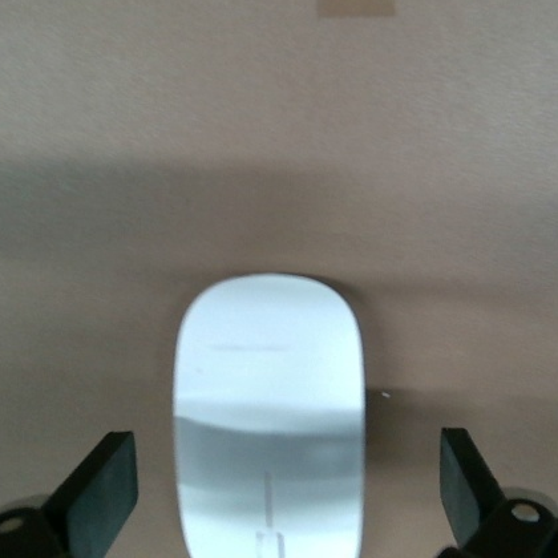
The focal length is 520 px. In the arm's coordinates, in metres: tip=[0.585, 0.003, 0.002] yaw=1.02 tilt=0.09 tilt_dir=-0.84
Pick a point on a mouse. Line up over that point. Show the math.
Mouse: at (271, 413)
Going straight down, the gripper lands at: (290, 439)
Offset right in the image ≈ -0.005 m
Offset up in the image ≈ 0.011 m
Image right, in the arm's axes = (cos(yaw), sin(yaw)) = (cos(1.02), sin(1.02)) = (0.523, 0.852)
Image up, in the arm's axes = (-sin(yaw), cos(yaw)) = (-0.852, 0.523)
Move = offset right × image right + offset up × image up = -0.005 × (0.523, 0.852) + 0.011 × (-0.852, 0.523) = (-0.012, 0.001) m
New position = tip + move = (0.585, 0.003) + (-0.012, 0.001) = (0.573, 0.004) m
Distance to move = √((-0.012)² + 0.001²) = 0.012 m
Lined up before the move (within 0.02 m)? 0.012 < 0.02, so yes
